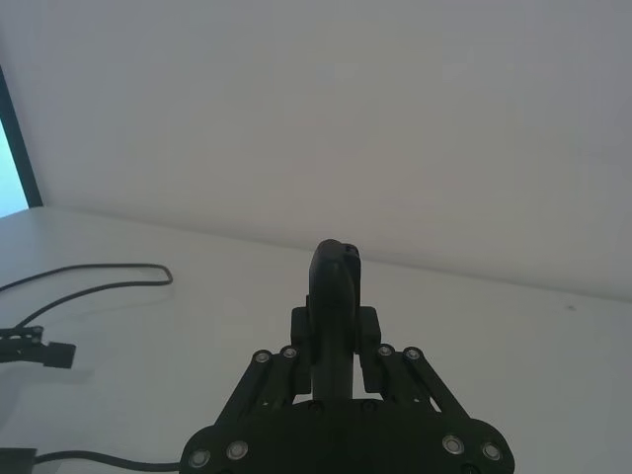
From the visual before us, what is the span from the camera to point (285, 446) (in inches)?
3.87

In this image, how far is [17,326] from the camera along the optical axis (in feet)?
1.407

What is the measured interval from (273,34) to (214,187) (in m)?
0.260

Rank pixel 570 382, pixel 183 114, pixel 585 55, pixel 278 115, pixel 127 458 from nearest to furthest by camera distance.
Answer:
pixel 127 458
pixel 570 382
pixel 585 55
pixel 278 115
pixel 183 114

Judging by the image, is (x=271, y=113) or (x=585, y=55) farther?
(x=271, y=113)

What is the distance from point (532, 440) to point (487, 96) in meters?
0.378

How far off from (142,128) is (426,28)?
18.47 inches

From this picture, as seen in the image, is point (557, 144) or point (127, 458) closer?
point (127, 458)

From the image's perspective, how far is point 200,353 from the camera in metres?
0.403

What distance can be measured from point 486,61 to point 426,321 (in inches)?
12.50

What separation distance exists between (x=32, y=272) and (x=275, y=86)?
0.427m

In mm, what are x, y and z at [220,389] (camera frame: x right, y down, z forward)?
(-90, 142, 359)

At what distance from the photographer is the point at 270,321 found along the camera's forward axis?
45.3 cm

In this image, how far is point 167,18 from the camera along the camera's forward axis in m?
0.554

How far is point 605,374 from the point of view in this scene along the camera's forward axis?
394 mm

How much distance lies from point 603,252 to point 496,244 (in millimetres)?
133

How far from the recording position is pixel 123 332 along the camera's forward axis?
0.429 meters

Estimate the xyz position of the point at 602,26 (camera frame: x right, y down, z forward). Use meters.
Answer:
(0.305, -0.226, 0.412)

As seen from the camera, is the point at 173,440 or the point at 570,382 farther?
the point at 570,382

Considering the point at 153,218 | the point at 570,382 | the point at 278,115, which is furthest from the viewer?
the point at 153,218

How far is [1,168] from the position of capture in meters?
0.782

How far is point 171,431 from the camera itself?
31.8 centimetres

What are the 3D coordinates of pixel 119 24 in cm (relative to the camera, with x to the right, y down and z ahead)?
(-29.9, -32.2, 58.1)
